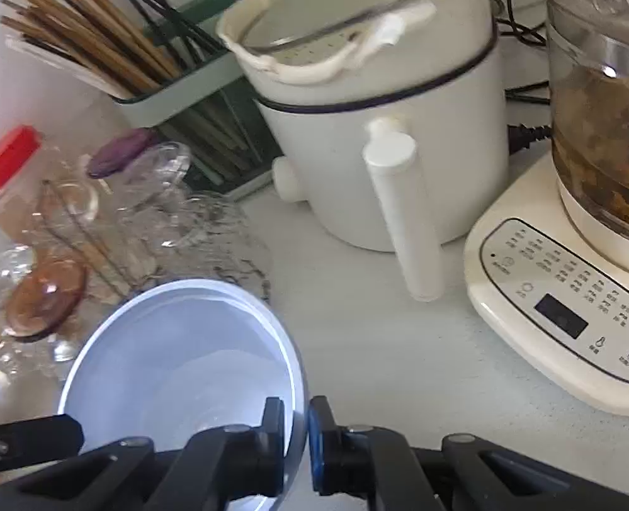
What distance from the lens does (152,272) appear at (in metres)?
0.291

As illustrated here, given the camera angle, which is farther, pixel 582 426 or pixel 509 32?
pixel 509 32

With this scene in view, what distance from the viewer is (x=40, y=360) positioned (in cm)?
28.1

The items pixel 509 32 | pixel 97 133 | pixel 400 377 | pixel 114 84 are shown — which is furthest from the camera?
pixel 509 32

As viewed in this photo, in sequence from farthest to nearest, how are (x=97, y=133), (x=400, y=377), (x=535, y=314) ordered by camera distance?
(x=97, y=133) > (x=400, y=377) > (x=535, y=314)

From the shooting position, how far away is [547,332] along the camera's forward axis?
0.740ft

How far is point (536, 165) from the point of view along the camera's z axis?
306mm

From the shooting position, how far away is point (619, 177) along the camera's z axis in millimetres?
202

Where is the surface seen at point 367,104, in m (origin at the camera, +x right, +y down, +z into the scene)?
(0.029, -0.081, 0.240)

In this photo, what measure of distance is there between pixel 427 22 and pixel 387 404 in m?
0.212

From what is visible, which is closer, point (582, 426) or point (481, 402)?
point (582, 426)

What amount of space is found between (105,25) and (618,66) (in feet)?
1.213

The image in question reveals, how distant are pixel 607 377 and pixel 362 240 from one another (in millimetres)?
198

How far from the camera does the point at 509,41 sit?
49.8 cm

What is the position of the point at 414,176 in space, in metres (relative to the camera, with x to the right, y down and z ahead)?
(0.047, -0.037, 0.212)

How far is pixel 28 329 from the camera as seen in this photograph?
21.2 centimetres

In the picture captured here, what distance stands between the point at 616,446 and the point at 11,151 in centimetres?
51.6

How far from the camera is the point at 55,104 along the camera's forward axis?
1.355ft

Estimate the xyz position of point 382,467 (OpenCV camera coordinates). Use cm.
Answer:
(1.3, 3.8, 7.8)

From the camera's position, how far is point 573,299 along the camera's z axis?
0.231m

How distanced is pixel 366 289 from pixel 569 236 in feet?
0.478

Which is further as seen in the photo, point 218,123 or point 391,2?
point 218,123

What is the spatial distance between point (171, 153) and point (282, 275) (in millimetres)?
135
